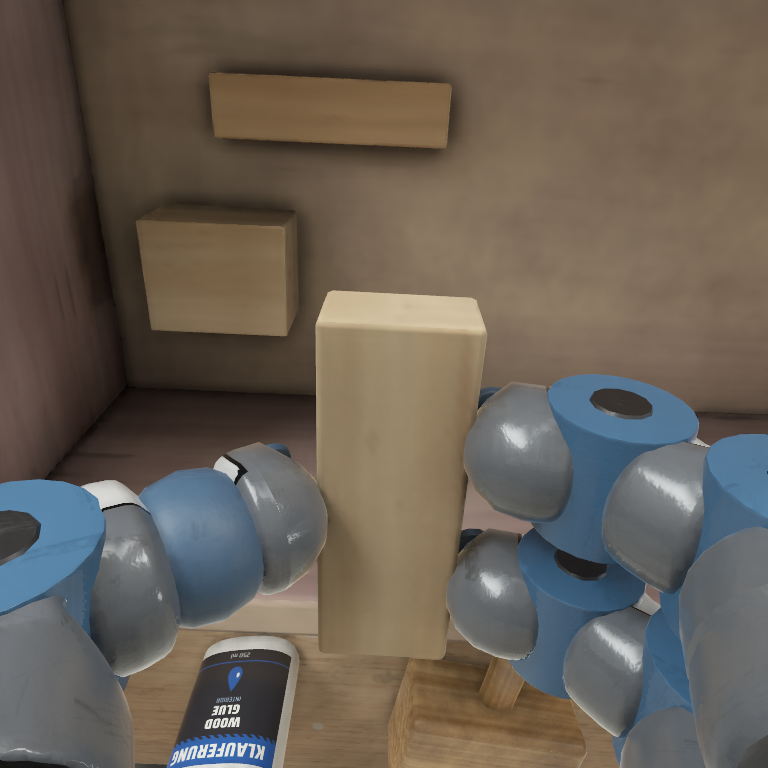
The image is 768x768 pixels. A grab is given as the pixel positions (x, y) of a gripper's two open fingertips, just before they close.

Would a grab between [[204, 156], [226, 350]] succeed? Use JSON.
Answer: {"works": true}

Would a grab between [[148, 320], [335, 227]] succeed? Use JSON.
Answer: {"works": false, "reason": "blocked"}

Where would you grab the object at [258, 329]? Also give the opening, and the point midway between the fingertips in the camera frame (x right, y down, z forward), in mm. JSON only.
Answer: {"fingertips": [[221, 169], [261, 346]], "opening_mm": 69, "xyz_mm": [-54, -46, 227]}

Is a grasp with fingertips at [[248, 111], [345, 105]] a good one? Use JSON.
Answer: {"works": false, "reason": "too_narrow"}

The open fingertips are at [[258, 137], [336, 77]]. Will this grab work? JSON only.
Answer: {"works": false, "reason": "too_narrow"}

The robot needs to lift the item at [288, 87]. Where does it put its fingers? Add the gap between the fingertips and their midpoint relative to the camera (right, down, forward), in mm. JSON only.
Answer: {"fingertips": [[332, 175], [333, 40]], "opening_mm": 43, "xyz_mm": [-18, -95, 206]}

